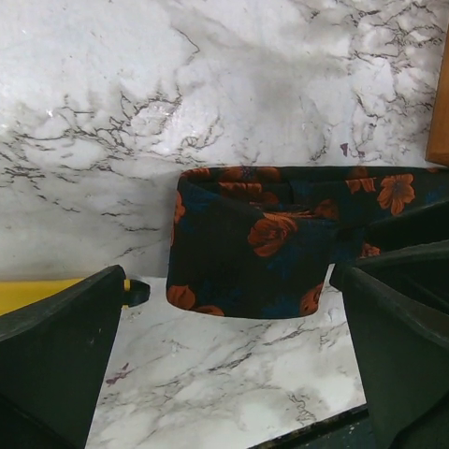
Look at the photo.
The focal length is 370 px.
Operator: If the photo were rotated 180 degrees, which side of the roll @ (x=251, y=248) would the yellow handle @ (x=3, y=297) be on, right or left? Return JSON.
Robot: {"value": "right"}
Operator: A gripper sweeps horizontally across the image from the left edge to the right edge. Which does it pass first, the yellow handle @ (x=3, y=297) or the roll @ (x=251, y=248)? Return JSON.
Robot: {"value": "the yellow handle"}
